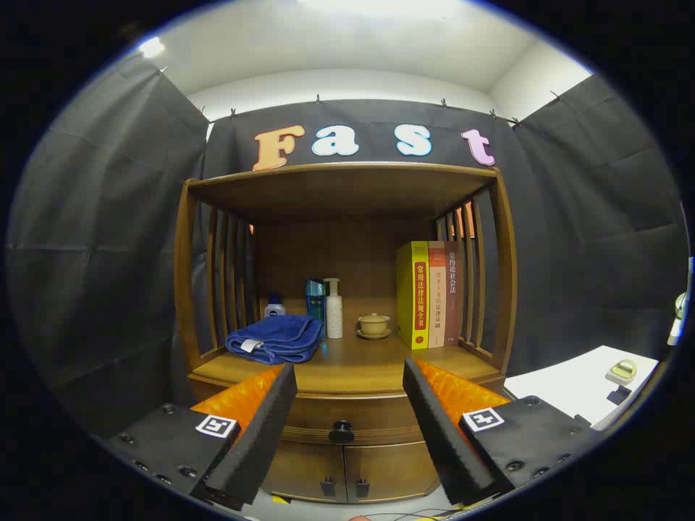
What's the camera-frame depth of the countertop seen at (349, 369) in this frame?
About 40.7 centimeters.
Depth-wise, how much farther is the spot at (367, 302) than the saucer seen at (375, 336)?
About 10.4 centimeters.
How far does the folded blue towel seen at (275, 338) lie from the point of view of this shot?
About 45.1 centimeters.
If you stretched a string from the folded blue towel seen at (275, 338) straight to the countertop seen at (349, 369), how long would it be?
About 16.8 centimeters.
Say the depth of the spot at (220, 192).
About 41.4 centimeters.
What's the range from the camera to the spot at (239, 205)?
About 51.0 centimeters.
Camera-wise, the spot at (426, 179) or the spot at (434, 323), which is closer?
The spot at (426, 179).
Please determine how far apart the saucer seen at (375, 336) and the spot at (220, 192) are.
About 54.3 centimeters.
